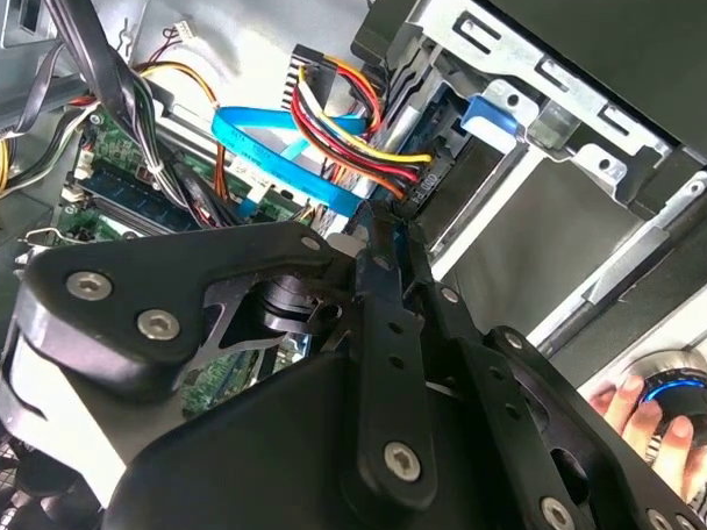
(1) Can you tell how far the point at (264, 81) is from the camera?
Solution: 283 mm
(2) distance from camera to the point at (306, 155)?
Solution: 300 mm
(3) Quick check: how far is the point at (158, 250) from the point at (234, 34)?
Solution: 232 mm
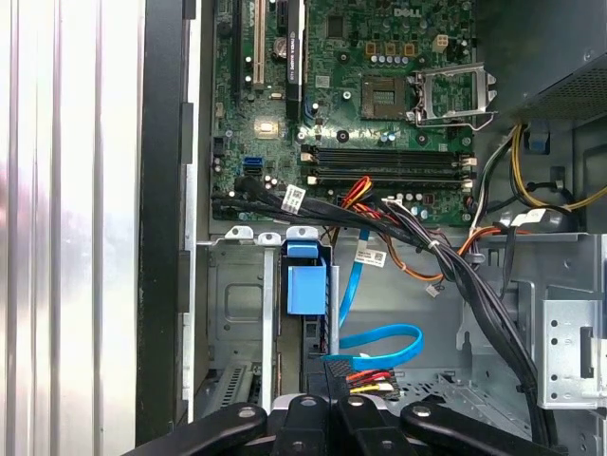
(4) Can you tell how far the point at (26, 94) is from the camera?
Solution: 355 mm
(5) distance from camera to the point at (342, 257)?
Solution: 362 mm
(6) Quick check: how far is the point at (130, 416) from the point at (477, 286)?
Solution: 331 mm
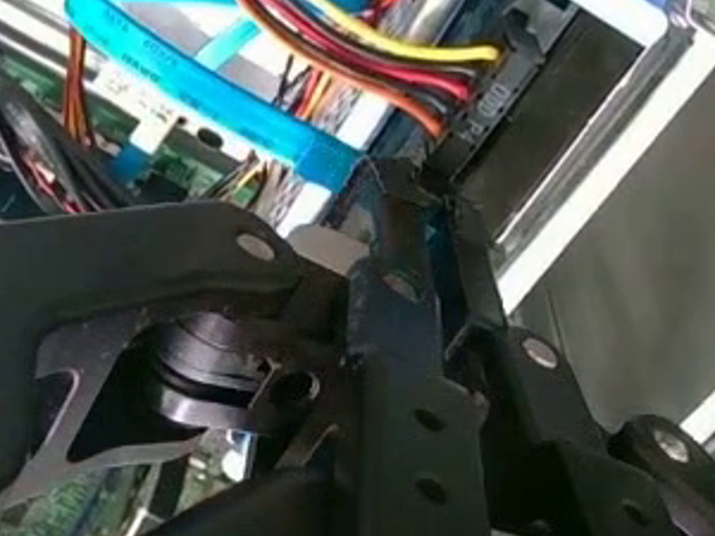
(7) Can you tell how far the point at (396, 177) is from the camera?
Solution: 151 mm
(8) distance from camera to the point at (196, 408)?
Solution: 107 mm
(9) Quick check: how far is the point at (275, 515) from the point at (396, 177)?
Solution: 80 mm
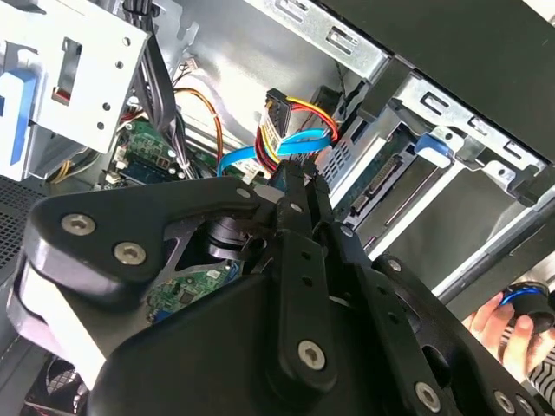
(10) Can you tell how far the point at (503, 63) is from the camera?
Solution: 128 mm
(11) distance from camera to the point at (151, 164)?
Solution: 325 mm
(12) Quick check: how far is the point at (151, 164) from the point at (478, 93)?
Solution: 275 mm
